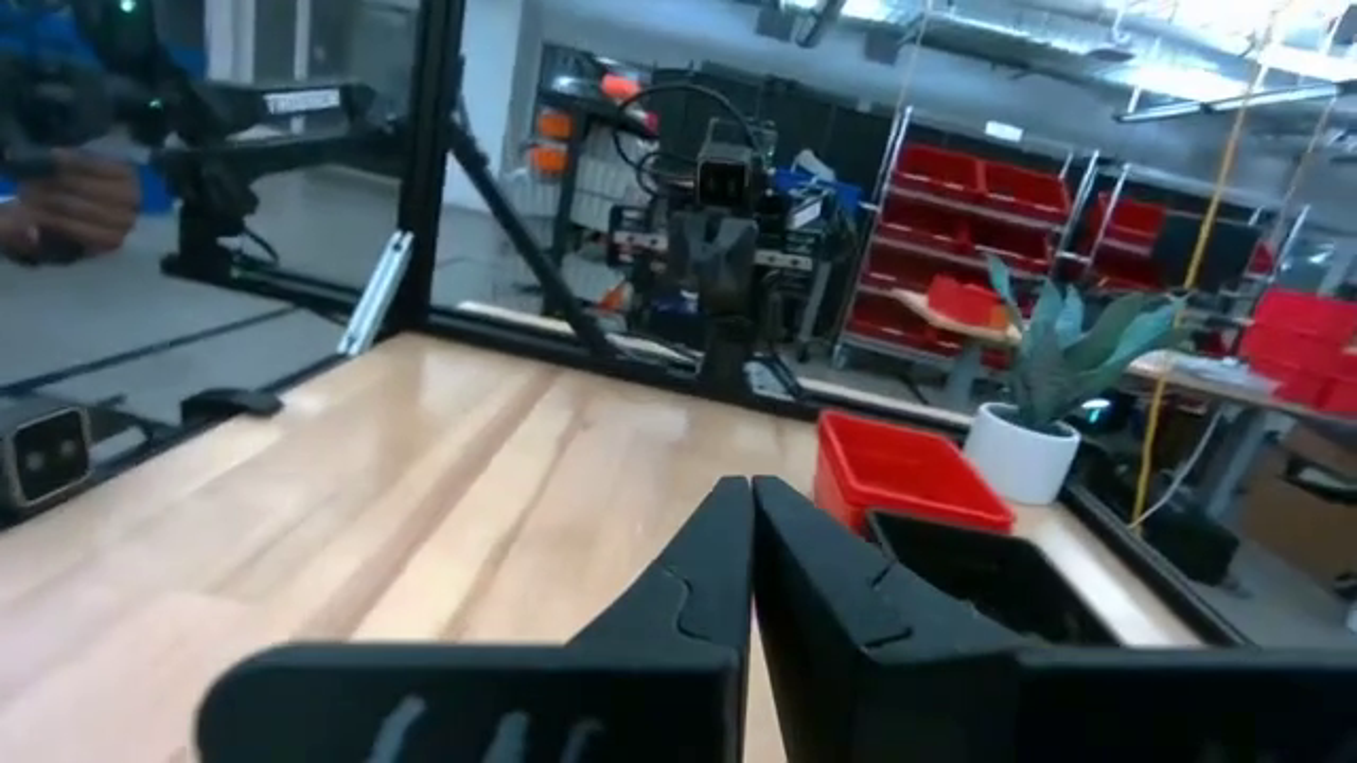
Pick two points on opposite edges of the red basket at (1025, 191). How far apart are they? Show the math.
Physical size ≈ 47.4 cm
Edge pixels: (983, 182), (1069, 203)
Apparent size = √((1069 - 983)² + (203 - 182)²) = 89 px
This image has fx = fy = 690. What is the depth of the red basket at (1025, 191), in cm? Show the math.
Distance from the camera = focal length · physical size / apparent size = 690 · 47.4 / 89 = 367.5 cm
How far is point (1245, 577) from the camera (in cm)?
262.6
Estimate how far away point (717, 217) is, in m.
0.574
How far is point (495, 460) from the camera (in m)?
0.512
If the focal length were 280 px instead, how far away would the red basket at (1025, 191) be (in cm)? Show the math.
Distance from the camera = focal length · physical size / apparent size = 280 · 47.4 / 89 = 149.1 cm
